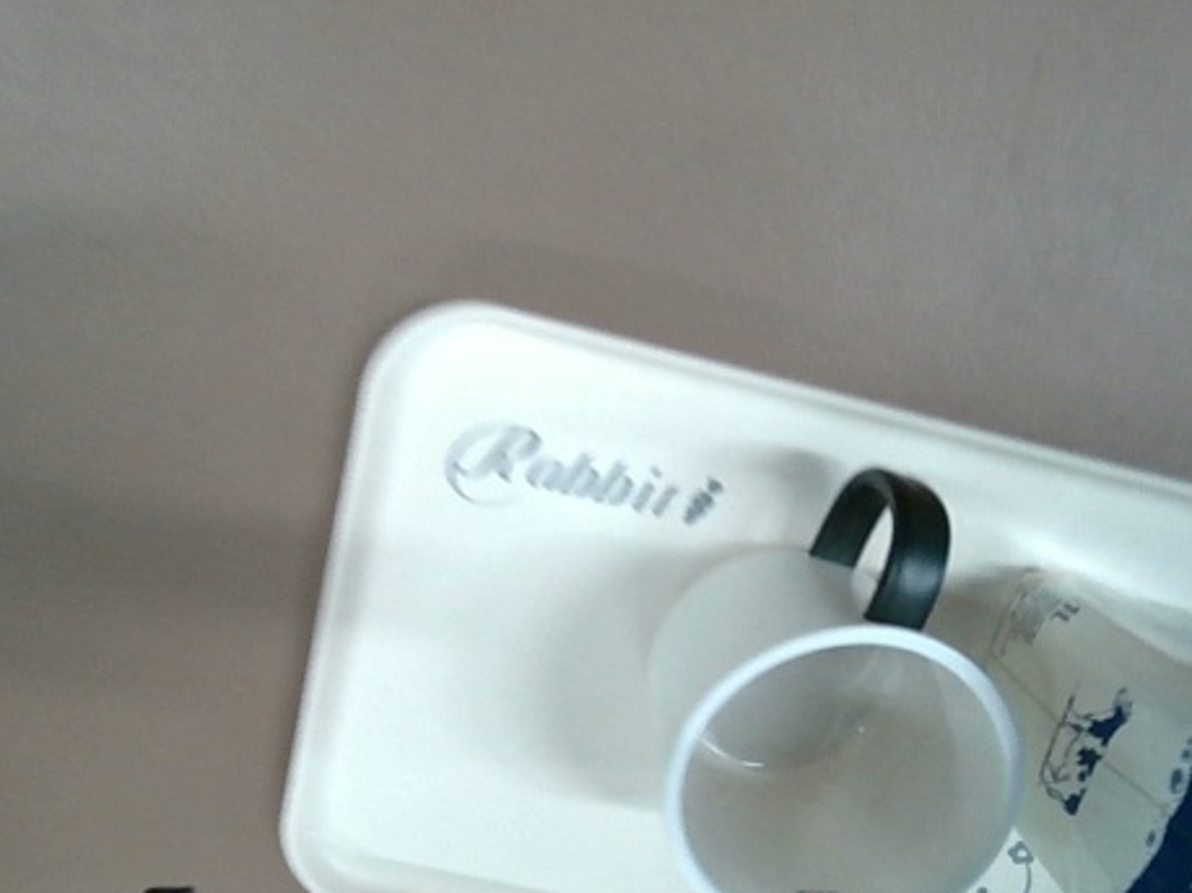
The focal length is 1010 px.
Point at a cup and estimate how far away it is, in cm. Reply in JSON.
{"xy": [842, 748], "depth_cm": 34.7}
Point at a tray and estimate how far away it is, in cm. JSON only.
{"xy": [546, 476], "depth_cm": 31.8}
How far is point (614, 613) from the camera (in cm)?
33.3
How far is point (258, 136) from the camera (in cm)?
29.0
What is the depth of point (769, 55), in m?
0.285
